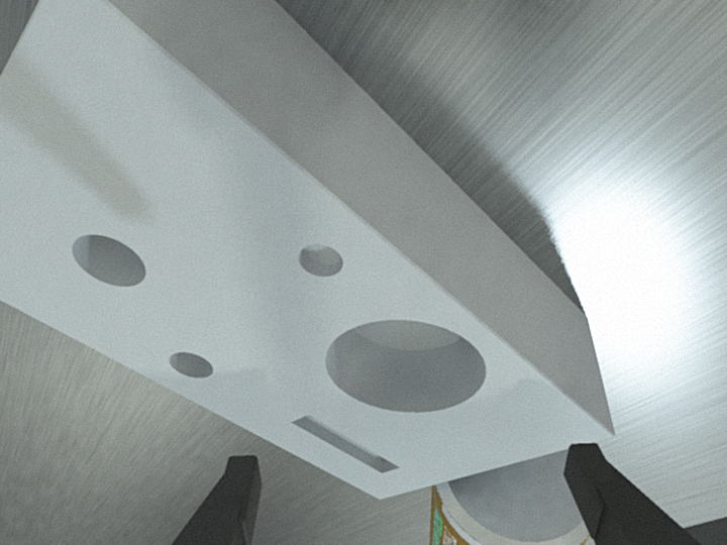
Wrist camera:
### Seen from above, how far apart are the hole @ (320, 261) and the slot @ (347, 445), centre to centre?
Approximately 90 mm.

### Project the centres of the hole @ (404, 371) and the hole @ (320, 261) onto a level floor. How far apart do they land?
Approximately 46 mm.

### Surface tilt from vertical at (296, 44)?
Approximately 0 deg.

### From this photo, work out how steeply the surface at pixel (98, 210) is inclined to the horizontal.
Approximately 0 deg.

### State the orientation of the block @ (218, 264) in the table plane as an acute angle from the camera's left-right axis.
Approximately 45 deg.

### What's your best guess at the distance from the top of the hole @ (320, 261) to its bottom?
Approximately 4 mm.

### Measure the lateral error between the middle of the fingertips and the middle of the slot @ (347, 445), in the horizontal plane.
Approximately 63 mm.

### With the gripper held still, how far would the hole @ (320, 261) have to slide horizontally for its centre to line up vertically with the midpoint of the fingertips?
Approximately 39 mm.

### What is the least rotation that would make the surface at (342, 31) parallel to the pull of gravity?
Approximately 90 deg.

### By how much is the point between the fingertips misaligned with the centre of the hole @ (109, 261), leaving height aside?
Approximately 81 mm.

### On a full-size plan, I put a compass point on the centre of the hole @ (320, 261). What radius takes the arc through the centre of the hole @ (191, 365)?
Approximately 64 mm.

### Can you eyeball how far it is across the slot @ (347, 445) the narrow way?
Approximately 9 mm.

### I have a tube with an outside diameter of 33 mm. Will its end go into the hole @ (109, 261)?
No.

